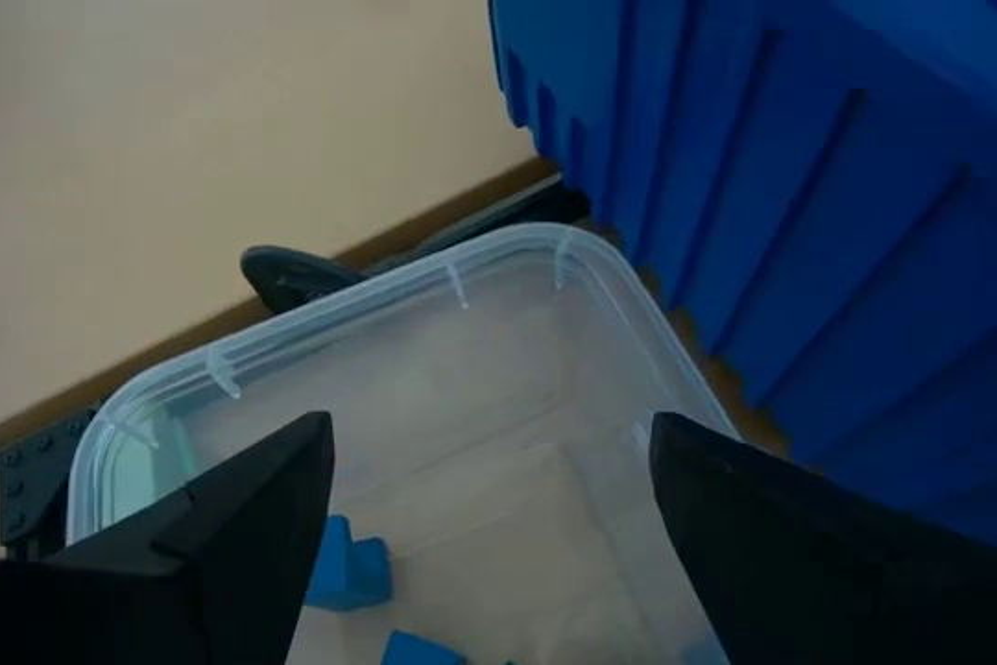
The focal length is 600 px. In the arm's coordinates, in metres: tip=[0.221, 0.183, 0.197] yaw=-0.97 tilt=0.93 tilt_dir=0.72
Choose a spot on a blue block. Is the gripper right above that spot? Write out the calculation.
Blue block: at (351, 584)
Spot straight below the gripper: (537, 609)
Offset right in the picture ≈ -0.074 m
Offset up in the picture ≈ 0.005 m
Picture right, in the arm's axes = (cos(yaw), sin(yaw)) = (cos(-0.97), sin(-0.97)) = (0.565, -0.825)
Picture up, in the arm's axes = (-sin(yaw), cos(yaw)) = (0.825, 0.565)
Move = offset right × picture right + offset up × picture up = -0.074 × (0.565, -0.825) + 0.005 × (0.825, 0.565) = (-0.038, 0.064) m
New position = tip + move = (0.221, 0.183) + (-0.038, 0.064) = (0.183, 0.247) m
Length of the move = √((-0.038)² + 0.064²) = 0.074 m
Lined up (within 0.02 m)? 0.074 ≥ 0.02, so no
